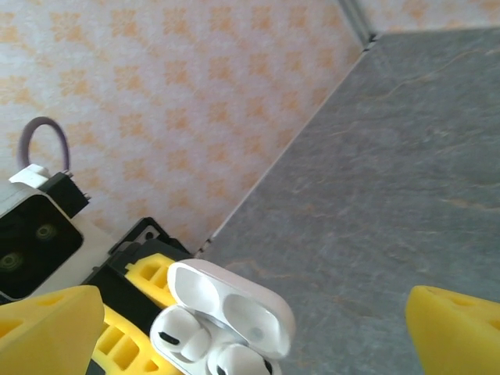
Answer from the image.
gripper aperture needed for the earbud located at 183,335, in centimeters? 2.0 cm, roughly.
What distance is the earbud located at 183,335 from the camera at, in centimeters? 11.6 cm or so.
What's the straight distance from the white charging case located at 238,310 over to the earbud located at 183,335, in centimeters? About 2.4 cm.
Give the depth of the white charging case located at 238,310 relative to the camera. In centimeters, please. Close to 11.3 cm.
